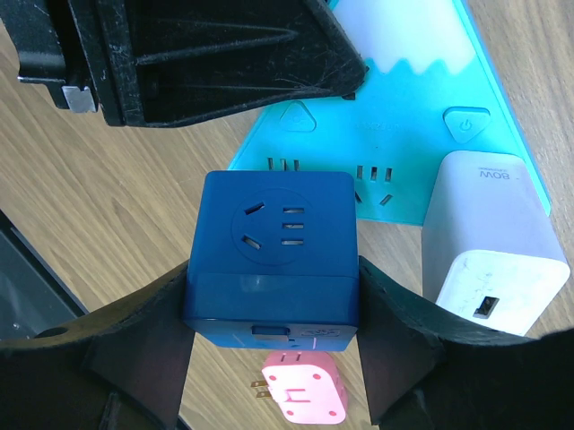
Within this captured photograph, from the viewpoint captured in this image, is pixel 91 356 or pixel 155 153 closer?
pixel 91 356

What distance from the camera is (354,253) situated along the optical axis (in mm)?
124

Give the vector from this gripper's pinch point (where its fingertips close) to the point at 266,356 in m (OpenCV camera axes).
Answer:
(-0.013, 0.094, 0.138)

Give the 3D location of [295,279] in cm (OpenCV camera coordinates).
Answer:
(0.2, 2.1, 11.9)

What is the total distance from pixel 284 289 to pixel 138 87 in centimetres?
7.5

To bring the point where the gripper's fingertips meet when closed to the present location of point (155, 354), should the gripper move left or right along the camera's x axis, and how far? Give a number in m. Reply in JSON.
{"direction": "left", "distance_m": 0.031}

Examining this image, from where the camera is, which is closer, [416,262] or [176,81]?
[176,81]

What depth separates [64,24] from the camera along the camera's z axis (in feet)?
0.279

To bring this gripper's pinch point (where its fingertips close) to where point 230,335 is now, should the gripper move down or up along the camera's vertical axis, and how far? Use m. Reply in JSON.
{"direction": "down", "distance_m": 0.024}

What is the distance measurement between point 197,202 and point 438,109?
15.9 centimetres

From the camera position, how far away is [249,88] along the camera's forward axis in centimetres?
12.0

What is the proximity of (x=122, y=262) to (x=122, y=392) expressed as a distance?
0.226 m

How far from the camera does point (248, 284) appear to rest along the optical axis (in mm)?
119

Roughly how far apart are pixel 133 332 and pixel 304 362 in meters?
0.198

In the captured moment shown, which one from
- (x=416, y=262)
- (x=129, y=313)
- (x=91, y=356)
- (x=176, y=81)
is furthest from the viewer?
(x=416, y=262)

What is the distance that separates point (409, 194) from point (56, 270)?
0.301 metres

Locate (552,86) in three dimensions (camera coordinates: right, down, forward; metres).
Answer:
(0.120, -0.060, 0.159)

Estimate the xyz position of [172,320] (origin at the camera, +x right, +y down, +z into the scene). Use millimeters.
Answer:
(-36, 32, 108)

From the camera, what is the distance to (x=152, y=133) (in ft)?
0.729

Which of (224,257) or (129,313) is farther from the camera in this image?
(224,257)

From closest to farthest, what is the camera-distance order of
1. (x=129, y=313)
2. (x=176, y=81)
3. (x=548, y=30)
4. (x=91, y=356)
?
(x=91, y=356) → (x=129, y=313) → (x=176, y=81) → (x=548, y=30)

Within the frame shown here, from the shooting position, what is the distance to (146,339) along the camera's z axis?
3.48 inches

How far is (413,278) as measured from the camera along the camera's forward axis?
0.221 meters

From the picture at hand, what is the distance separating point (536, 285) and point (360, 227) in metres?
0.115

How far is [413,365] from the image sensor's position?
2.95 inches

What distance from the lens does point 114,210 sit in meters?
0.259

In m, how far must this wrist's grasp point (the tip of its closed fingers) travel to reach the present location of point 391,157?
0.067
